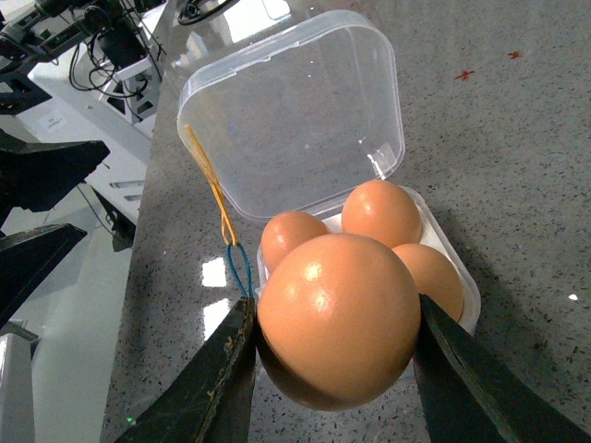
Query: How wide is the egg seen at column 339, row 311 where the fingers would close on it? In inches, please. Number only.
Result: 1.5
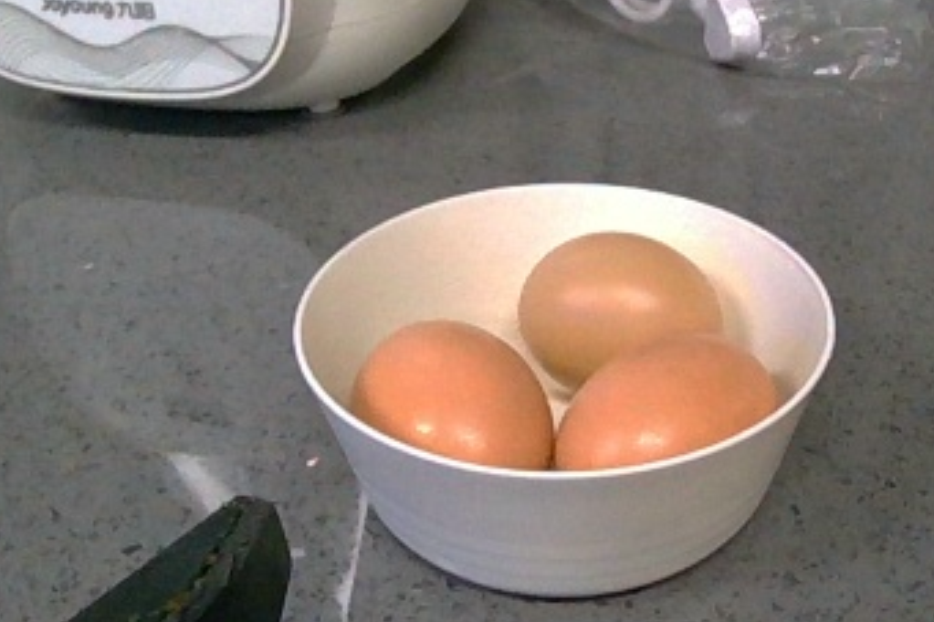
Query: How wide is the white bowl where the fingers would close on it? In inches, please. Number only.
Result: 4.2
